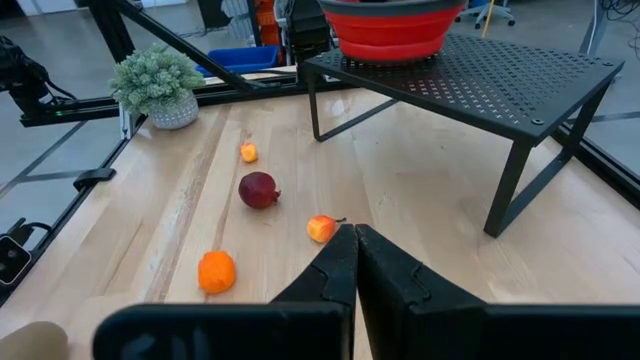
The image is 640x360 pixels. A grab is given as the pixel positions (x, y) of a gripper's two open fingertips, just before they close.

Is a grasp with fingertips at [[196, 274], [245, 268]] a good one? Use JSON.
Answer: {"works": true}

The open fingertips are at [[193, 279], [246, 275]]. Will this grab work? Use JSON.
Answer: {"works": true}

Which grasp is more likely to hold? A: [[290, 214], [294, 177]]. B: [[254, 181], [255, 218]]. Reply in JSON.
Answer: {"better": "B", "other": "misses"}

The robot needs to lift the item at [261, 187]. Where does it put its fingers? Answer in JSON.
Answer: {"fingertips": [[238, 197], [284, 191]]}

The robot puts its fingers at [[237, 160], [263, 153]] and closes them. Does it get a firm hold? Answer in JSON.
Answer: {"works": true}

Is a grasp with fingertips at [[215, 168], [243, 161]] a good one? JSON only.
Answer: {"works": false, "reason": "finger_hits_object"}

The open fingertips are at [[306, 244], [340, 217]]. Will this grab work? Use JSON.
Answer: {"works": true}

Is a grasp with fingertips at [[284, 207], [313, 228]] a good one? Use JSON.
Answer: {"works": false, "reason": "finger_hits_object"}

